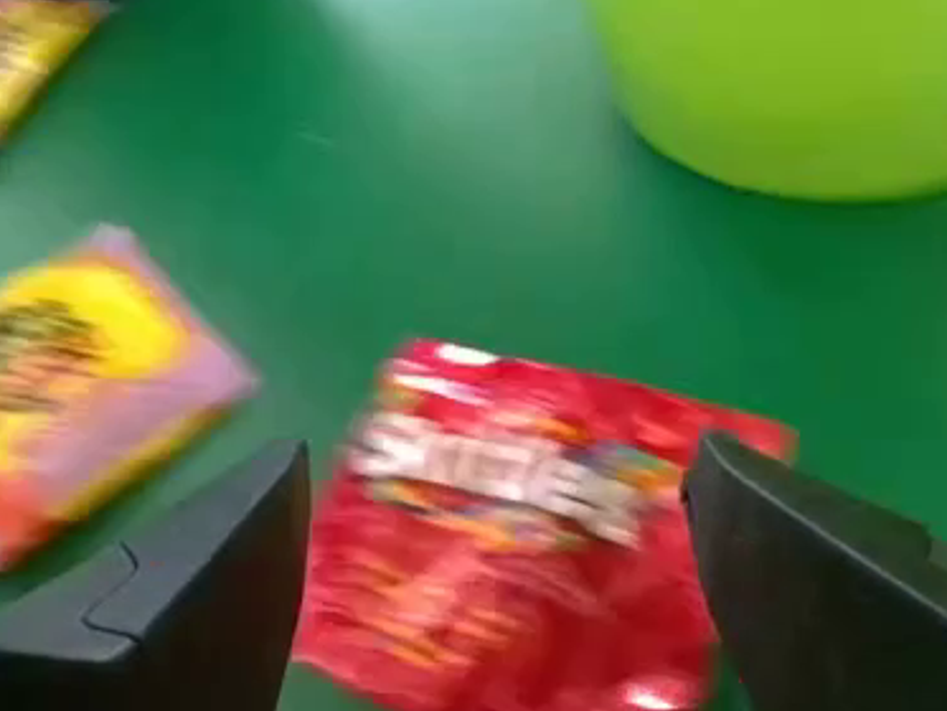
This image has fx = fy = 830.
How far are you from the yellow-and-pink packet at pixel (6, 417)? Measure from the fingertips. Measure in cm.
It measures 13.9 centimetres.
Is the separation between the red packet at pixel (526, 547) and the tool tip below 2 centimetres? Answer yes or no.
No
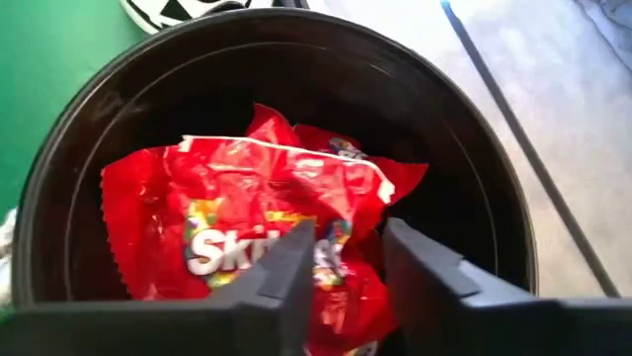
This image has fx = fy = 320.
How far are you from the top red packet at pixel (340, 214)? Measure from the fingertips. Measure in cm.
It measures 0.8 centimetres.
